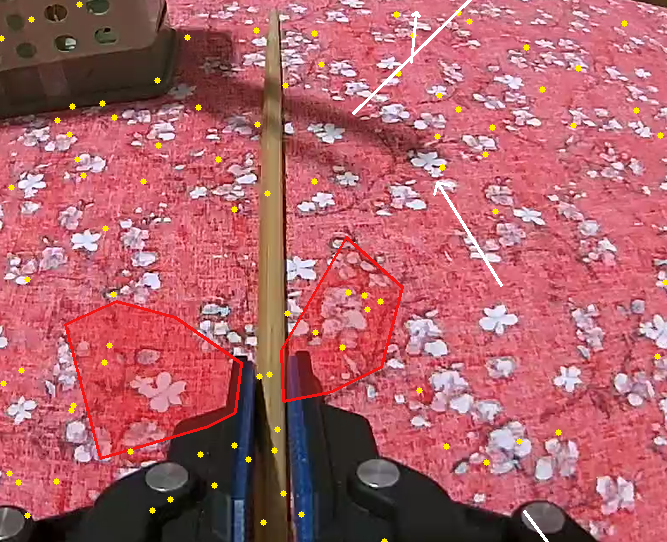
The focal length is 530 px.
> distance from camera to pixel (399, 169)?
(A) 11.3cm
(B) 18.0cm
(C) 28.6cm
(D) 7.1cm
B
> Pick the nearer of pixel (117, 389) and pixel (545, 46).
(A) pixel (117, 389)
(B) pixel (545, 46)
A
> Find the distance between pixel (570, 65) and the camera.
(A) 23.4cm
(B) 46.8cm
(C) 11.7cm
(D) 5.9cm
A
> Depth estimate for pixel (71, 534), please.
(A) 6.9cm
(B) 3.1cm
A
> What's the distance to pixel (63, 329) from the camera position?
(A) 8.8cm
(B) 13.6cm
B
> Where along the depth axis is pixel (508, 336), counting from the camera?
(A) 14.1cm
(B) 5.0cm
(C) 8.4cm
A
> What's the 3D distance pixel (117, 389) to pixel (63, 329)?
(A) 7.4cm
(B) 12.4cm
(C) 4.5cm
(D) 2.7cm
D
